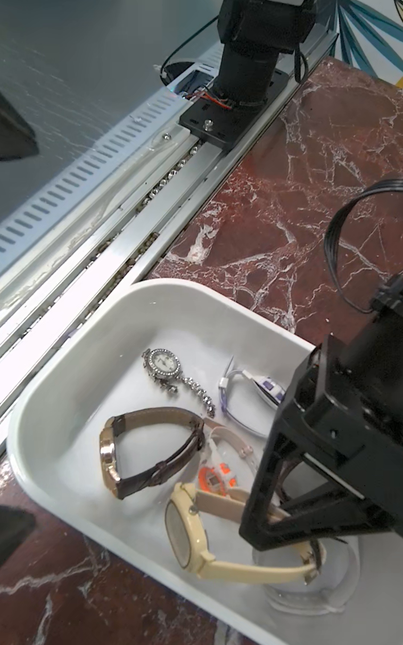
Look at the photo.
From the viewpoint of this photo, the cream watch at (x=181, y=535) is 7.5 inches away.
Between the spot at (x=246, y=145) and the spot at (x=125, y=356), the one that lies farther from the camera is the spot at (x=246, y=145).
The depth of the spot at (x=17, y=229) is 13.4 inches.
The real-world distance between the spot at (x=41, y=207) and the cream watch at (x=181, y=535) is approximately 12.1 inches.
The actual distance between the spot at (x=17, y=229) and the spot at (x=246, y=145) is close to 10.8 inches.
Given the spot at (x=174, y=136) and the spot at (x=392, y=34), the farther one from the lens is the spot at (x=392, y=34).
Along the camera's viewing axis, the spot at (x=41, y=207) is 14.0 inches out.
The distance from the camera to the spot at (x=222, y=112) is 17.8 inches.
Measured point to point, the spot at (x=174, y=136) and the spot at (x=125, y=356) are 11.3 inches apart.
